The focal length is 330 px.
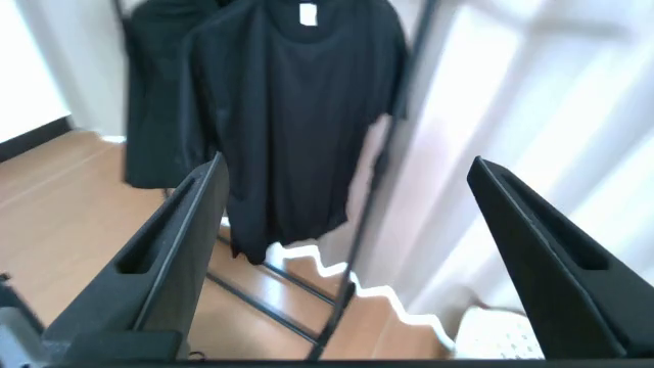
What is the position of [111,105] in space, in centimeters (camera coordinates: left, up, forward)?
(92.4, 33.6, 140.8)

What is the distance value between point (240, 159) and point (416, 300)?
2.964ft

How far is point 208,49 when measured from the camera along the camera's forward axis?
0.530m

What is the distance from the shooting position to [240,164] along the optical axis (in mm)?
717

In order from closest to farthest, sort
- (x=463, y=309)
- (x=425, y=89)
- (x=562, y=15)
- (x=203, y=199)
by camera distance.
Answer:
(x=203, y=199) < (x=562, y=15) < (x=425, y=89) < (x=463, y=309)

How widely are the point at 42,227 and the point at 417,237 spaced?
1.397m

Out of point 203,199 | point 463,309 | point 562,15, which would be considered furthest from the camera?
point 463,309

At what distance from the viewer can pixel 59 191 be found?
1.389 m

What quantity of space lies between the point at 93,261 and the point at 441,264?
1.227 m

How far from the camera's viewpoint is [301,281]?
4.305 ft

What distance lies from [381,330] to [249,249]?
62.4 cm

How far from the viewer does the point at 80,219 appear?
1.307 meters

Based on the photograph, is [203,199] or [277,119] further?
[277,119]

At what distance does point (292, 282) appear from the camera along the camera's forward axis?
1300 millimetres

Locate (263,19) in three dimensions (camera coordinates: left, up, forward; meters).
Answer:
(0.105, 0.273, 0.548)

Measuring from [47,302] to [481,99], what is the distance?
1.409 m

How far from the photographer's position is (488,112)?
0.696m

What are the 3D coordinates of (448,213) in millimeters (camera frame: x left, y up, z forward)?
(-339, -82, 914)

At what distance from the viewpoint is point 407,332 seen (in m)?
1.213

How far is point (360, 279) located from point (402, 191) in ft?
1.818

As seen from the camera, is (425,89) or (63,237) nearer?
(425,89)

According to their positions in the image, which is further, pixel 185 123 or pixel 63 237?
pixel 63 237

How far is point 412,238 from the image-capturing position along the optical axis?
1056 millimetres
